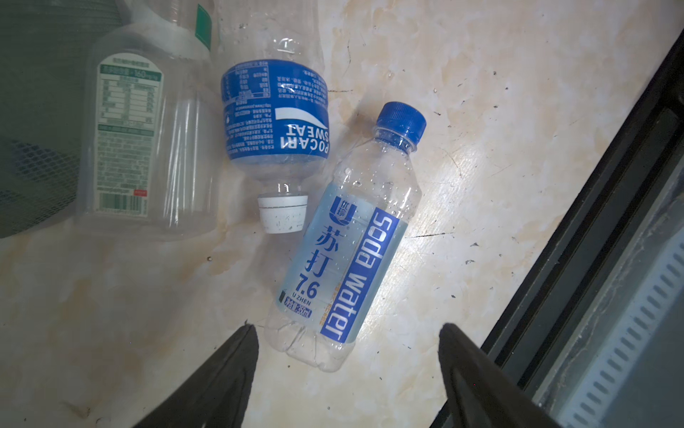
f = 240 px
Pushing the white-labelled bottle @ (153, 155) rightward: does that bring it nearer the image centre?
yes
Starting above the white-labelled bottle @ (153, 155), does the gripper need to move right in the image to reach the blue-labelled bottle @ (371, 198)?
yes
